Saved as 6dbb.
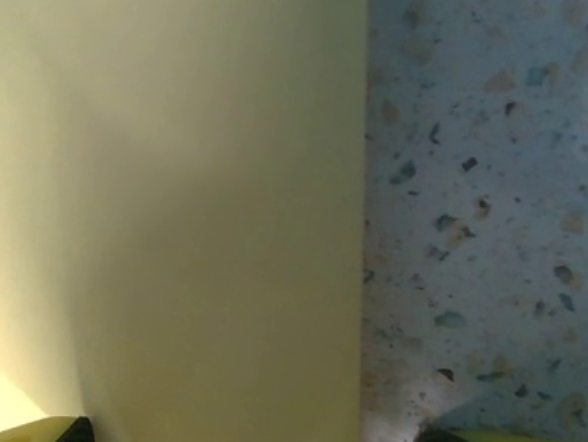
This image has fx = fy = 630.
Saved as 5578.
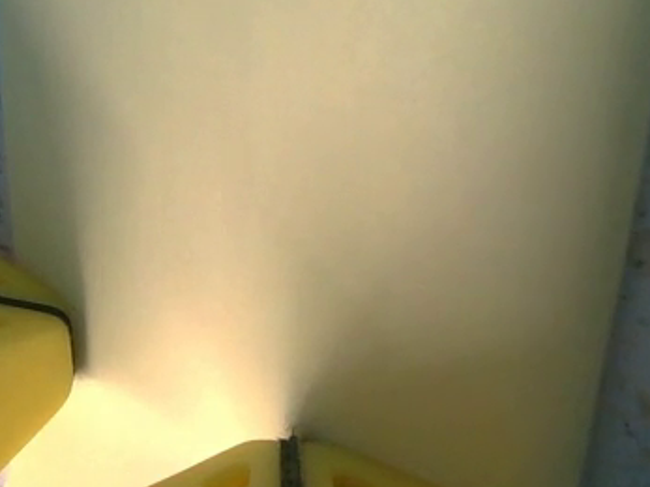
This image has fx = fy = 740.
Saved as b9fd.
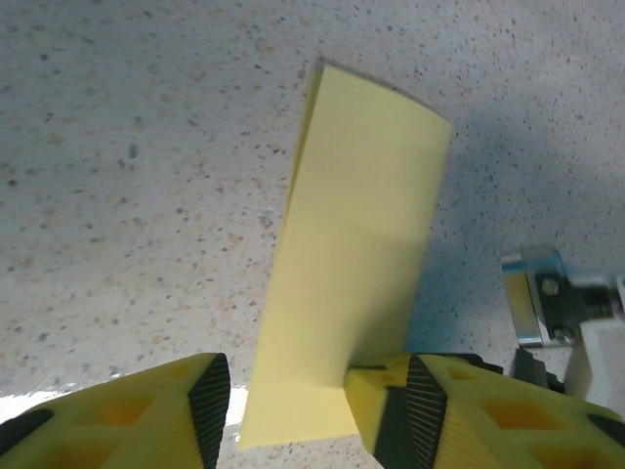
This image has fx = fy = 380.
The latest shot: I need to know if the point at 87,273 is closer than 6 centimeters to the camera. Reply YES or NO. NO
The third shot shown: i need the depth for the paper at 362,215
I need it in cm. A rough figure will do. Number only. 21
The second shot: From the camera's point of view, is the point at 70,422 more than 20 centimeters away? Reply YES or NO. NO
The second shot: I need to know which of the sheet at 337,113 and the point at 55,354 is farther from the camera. point at 55,354
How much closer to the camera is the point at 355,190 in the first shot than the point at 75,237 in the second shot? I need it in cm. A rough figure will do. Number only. 3
